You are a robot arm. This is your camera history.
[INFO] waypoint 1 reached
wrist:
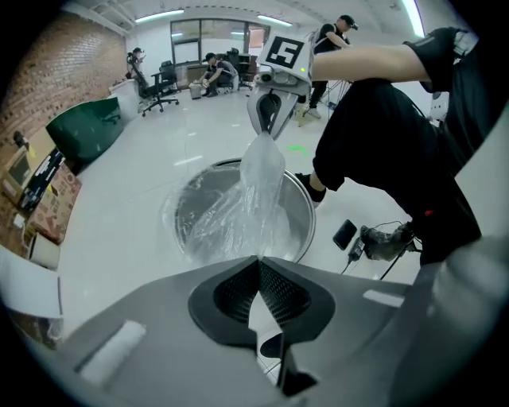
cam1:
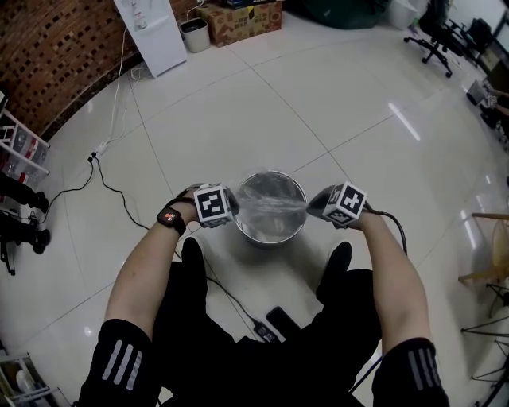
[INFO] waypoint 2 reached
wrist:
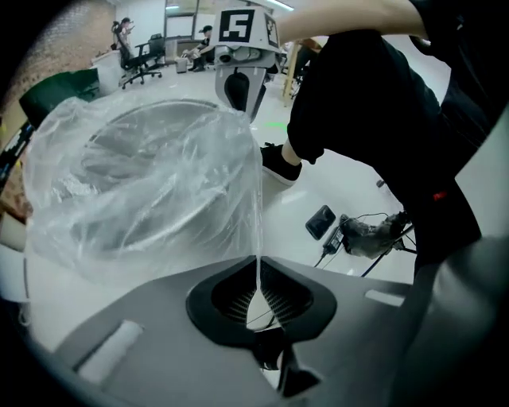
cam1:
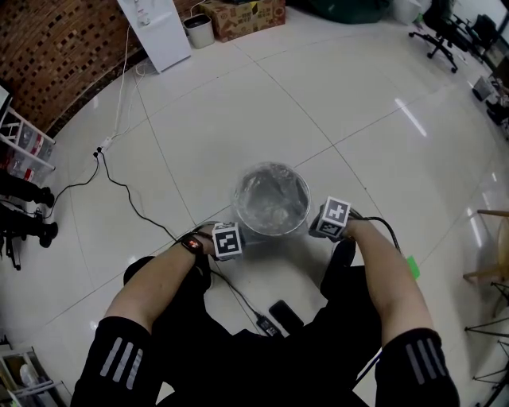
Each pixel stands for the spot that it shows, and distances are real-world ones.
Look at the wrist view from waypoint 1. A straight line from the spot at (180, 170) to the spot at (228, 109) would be 48.4 in long.
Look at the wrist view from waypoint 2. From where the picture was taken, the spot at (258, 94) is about 6.5 in away.
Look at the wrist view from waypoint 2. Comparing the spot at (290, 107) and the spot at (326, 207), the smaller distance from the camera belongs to the spot at (326, 207).
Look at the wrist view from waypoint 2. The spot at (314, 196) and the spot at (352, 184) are 13.9 in apart.
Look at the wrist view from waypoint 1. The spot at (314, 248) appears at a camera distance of 18.2 in.
